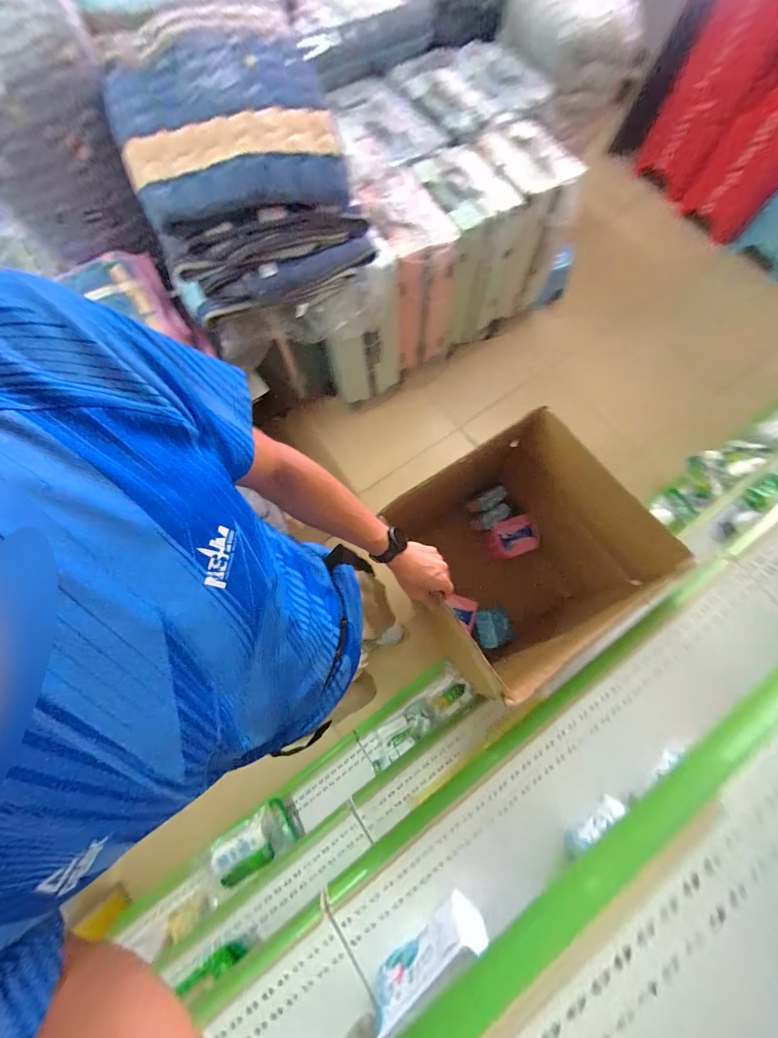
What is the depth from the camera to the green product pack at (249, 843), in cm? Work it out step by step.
Edges: (215, 875), (295, 814)
Physical span parallel to the image plane: about 30.4 cm
Apparent span = sqrt((295 - 215)^2 + (875 - 814)^2) = 101 px
Focal length: about 360 px
Depth = focal length * physical span / apparent span = 360 * 30.4 / 101 = 108.4 cm
